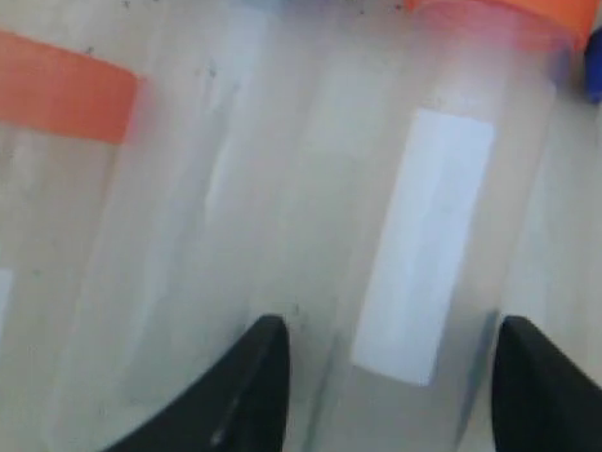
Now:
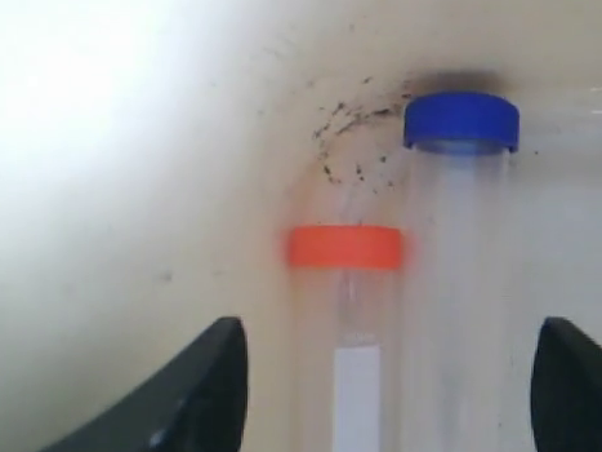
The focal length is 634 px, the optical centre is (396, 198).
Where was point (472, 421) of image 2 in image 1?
hidden
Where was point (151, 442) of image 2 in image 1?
on the gripper
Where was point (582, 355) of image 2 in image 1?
on the gripper
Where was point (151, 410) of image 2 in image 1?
on the gripper
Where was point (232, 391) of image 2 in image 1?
on the gripper
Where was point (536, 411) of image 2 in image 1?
on the gripper
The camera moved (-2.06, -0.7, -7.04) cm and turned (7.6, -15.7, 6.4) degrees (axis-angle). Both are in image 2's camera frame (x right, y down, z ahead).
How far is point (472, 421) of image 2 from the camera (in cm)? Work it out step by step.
Same point in image 1: hidden, so can't triangulate
Estimated depth ≈ 19.8 cm
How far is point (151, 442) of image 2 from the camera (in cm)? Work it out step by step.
Same point in image 1: it moves with the camera, so can't triangulate
Estimated depth ≈ 7.5 cm
